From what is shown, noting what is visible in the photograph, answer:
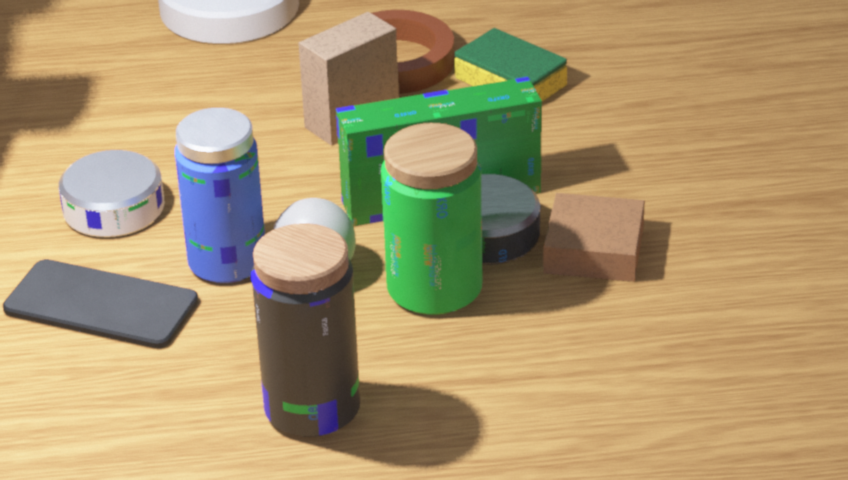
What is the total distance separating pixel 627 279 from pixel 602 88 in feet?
0.927

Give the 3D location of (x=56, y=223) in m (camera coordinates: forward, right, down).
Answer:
(1.733, -0.306, -0.014)

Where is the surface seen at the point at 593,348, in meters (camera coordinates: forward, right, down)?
(1.587, 0.129, 0.083)

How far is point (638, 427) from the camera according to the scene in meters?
1.515

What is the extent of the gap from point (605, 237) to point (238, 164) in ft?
0.976

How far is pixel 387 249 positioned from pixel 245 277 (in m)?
0.126

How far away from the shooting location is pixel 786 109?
72.55 inches

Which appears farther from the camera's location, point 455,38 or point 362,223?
point 455,38

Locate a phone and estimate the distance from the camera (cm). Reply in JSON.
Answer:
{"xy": [101, 303], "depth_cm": 163.2}

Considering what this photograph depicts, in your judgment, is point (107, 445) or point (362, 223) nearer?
point (107, 445)

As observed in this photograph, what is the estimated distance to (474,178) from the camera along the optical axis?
156.6 cm

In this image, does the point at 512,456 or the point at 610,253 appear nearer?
the point at 512,456

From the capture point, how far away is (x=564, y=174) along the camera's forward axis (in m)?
1.771

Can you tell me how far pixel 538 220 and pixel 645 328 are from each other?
0.448 feet

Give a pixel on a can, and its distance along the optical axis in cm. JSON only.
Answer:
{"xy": [111, 193], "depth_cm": 170.5}

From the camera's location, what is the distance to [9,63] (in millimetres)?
1936

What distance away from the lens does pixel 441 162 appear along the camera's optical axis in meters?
1.552

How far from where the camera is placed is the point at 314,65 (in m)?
1.779

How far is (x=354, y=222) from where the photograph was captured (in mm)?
1716
